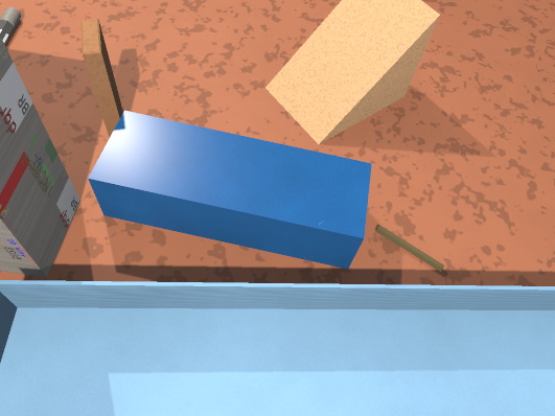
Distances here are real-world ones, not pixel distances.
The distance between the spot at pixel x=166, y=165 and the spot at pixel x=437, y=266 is 15.0 cm.
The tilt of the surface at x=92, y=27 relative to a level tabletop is 2 degrees.
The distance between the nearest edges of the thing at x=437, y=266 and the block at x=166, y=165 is 1.2 cm.
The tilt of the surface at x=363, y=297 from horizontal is 90 degrees.
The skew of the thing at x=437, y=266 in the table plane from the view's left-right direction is 35 degrees.
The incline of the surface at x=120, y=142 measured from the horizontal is 0 degrees.
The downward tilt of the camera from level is 60 degrees.
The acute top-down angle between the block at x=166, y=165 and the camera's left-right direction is 11 degrees.
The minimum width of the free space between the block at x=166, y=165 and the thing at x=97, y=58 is 1.3 cm.
